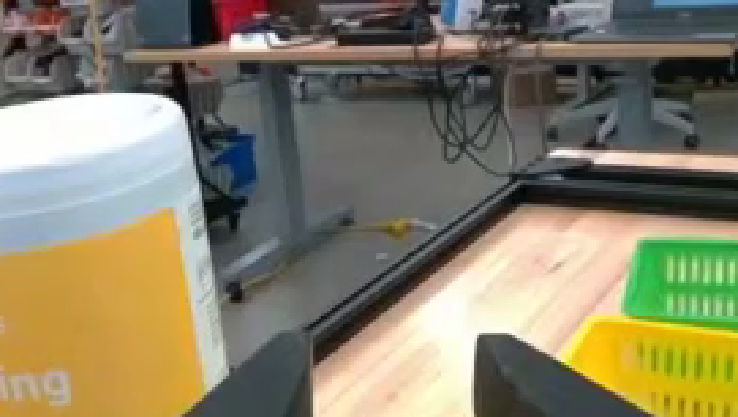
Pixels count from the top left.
What is the depth value of the surface at 23,382? Answer in a sentence. Measured from the camera, the surface at 23,382 is 27.2 cm away.
I'd like to know how much farther the surface at 464,257 is than the surface at 360,380 from where the camera is. Answer in a sentence. With the surface at 360,380 set to zero depth, the surface at 464,257 sits at 17.0 cm.
What's the distance from my viewpoint to the surface at 578,164? Answer in a sentence. The z-distance from the camera to the surface at 578,164 is 86.5 cm.
What distance separates the surface at 132,333 from the camera? Answer in a sentence. The picture puts the surface at 132,333 at a depth of 28.5 cm.
